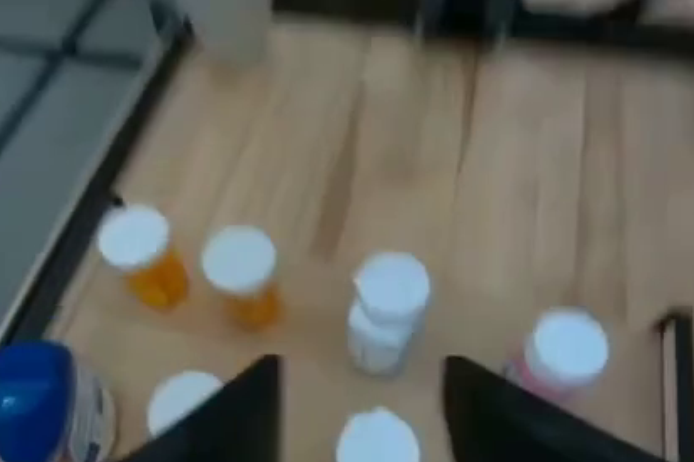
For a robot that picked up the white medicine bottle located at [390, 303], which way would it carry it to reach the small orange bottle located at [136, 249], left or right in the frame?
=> left
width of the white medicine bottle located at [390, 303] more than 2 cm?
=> Yes
